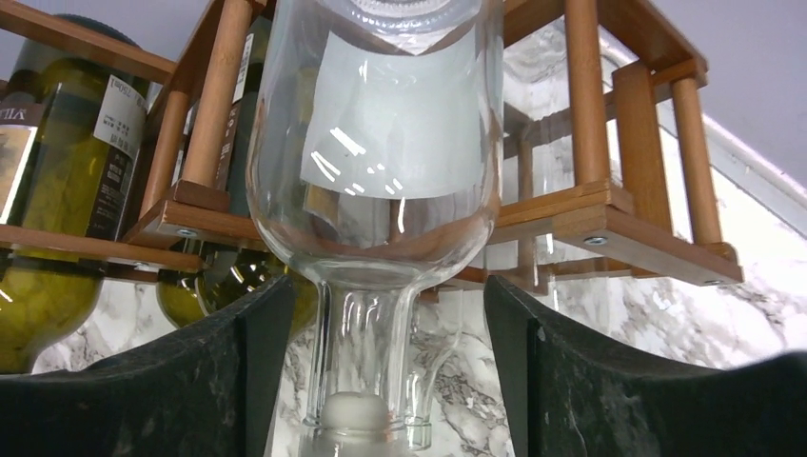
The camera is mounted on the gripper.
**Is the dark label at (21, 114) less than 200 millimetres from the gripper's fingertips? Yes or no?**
no

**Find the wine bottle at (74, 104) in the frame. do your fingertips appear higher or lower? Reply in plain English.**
The fingertips are lower in the frame.

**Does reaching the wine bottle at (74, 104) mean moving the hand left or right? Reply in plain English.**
Left for the wine bottle at (74, 104).

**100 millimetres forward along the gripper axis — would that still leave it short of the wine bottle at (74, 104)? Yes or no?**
yes

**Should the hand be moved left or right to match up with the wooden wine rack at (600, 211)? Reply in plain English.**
Going by the photo, right.

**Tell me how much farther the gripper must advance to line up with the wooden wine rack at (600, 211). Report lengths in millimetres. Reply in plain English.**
11 millimetres along the approach axis.

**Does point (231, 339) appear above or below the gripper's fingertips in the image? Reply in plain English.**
Point (231, 339) appears below the gripper's fingertips in the image.

